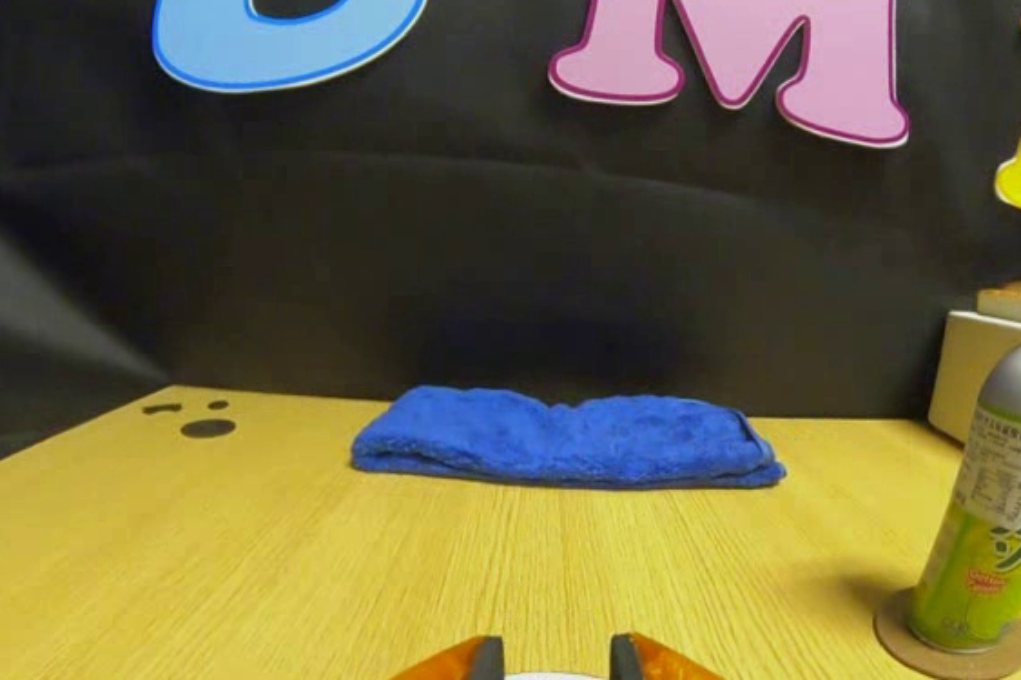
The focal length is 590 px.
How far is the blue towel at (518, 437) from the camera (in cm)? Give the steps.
Actual size ≈ 34.6 cm
Endpoints: (364, 431), (771, 448)
Size in the image = √((771 - 364)² + (448 - 431)²) = 407 px
Depth = focal length · actual size / size in the image = 590 · 34.6 / 407 = 50.2 cm
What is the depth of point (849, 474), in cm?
49.1
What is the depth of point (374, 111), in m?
0.492
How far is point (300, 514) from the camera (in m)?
0.355
